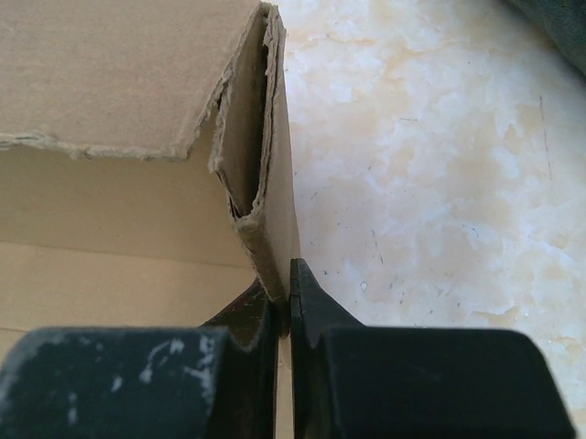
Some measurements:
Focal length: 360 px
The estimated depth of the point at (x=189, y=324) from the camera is 9.1 inches.
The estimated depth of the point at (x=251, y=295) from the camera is 4.0 inches.
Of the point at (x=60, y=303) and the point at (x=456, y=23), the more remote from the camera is the point at (x=456, y=23).
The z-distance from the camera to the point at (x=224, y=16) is 3.0 inches.
